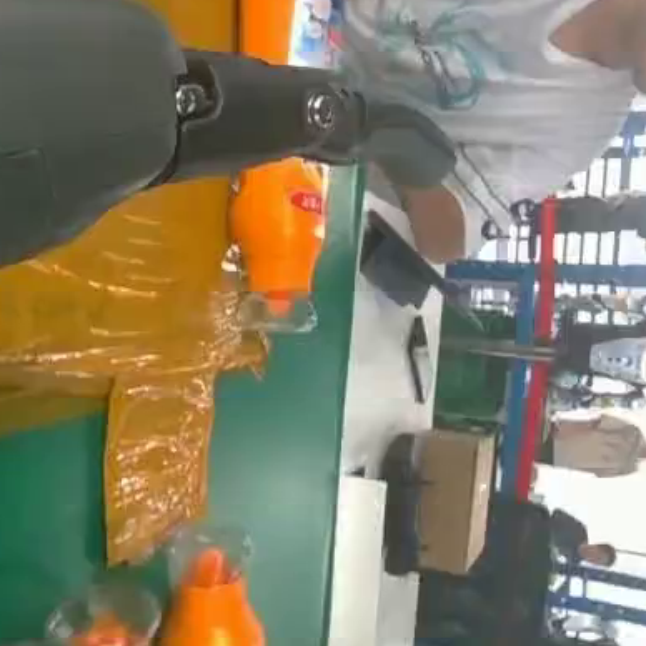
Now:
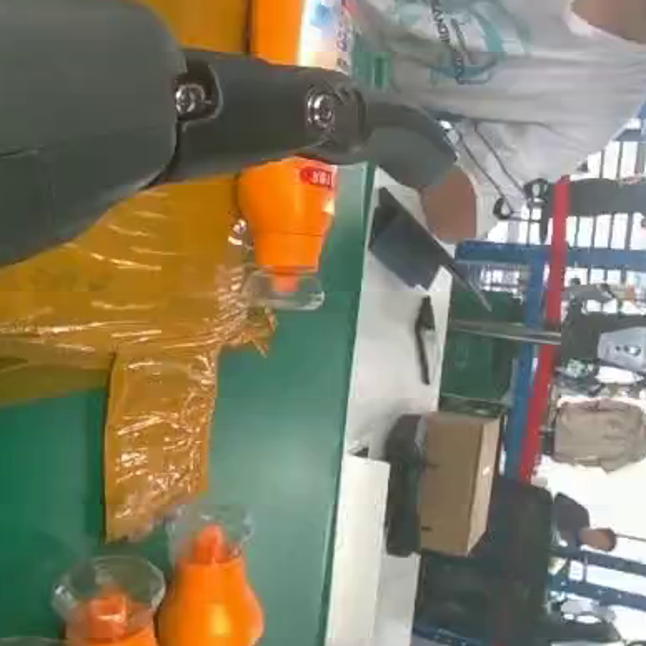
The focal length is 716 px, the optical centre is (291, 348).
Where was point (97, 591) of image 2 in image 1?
[92, 623]
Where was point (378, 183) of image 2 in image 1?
[367, 207]
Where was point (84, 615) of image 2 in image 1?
out of view
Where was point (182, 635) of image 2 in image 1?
out of view
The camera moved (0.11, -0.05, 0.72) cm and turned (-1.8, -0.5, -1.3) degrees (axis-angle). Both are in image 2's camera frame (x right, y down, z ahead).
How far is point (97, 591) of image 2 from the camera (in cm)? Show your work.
In image 1: (92, 623)
Lens distortion: small
Corrected for the turn = (92, 623) rotated by (1.8, 0.5, 1.3) degrees = (95, 592)
Parallax in x = 95 - 97 = -2 px, too small to triangulate
Estimated depth: about 37.4 cm
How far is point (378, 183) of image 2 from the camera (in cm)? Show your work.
In image 1: (367, 207)
Lens distortion: small
Corrected for the turn = (367, 207) rotated by (1.8, 0.5, 1.3) degrees = (377, 185)
Parallax in y = 185 - 183 = 2 px, too small to triangulate
Estimated depth: about 82.6 cm
